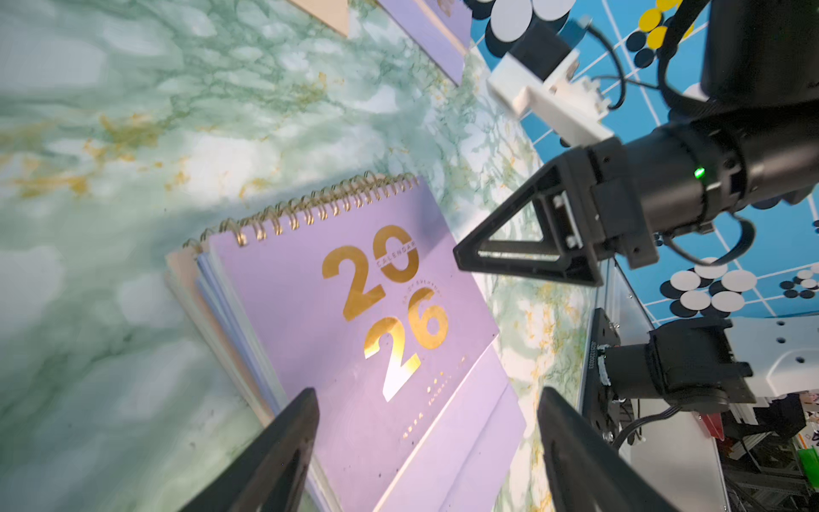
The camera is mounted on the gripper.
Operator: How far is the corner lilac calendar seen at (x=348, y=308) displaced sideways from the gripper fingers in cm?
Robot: Left: 4.2 cm
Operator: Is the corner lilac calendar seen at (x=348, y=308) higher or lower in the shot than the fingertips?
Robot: Higher
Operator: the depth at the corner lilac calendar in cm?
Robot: 16.0 cm
